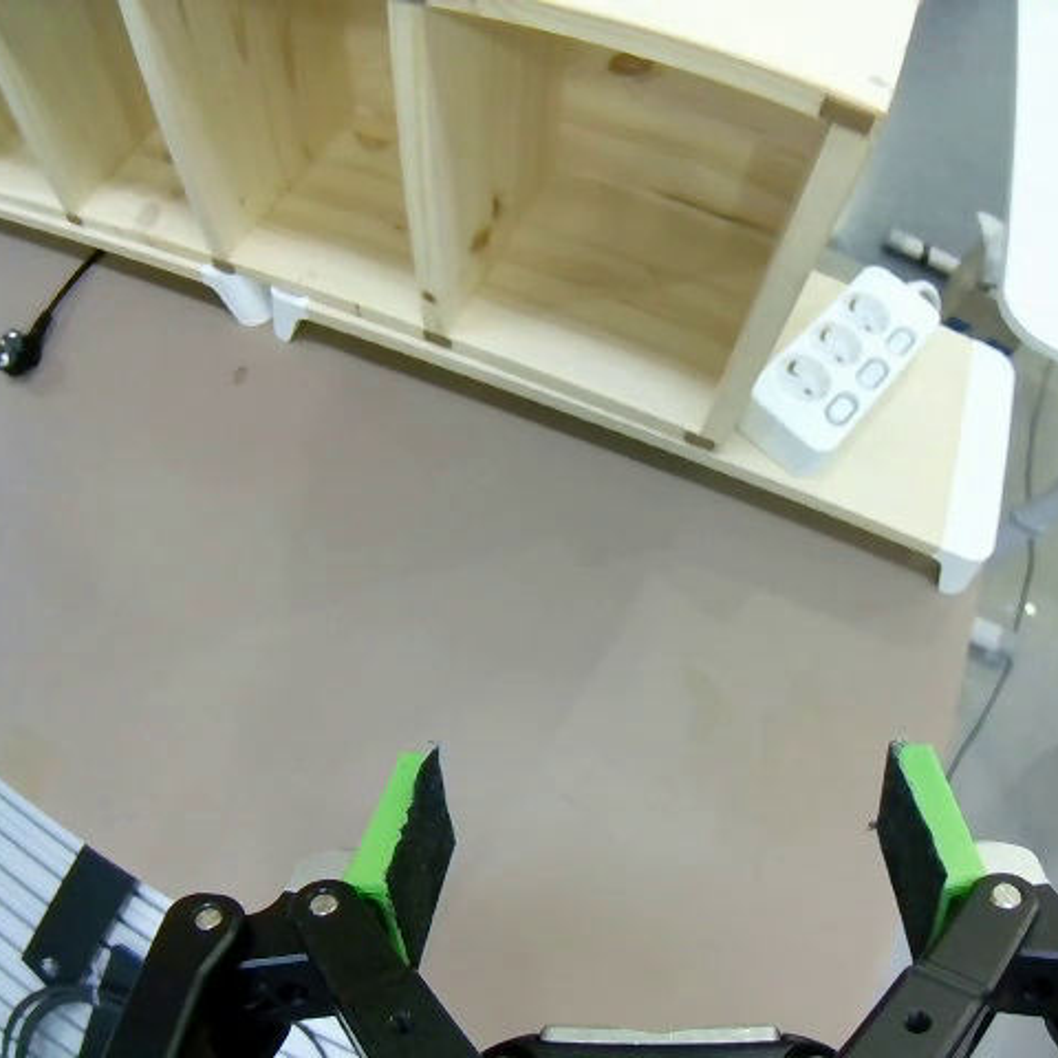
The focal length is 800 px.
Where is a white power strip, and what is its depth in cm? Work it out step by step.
Position in the image: (816, 391)
Edges: (804, 331), (880, 396)
Apparent size = √((880 − 804)² + (396 − 331)²) = 100 px
True size ≈ 7.0 cm
Depth = focal length × true size / apparent size = 800 × 7.0 / 100 = 56.0 cm
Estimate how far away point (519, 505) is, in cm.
54.9
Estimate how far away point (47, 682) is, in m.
0.446
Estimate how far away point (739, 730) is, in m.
0.516
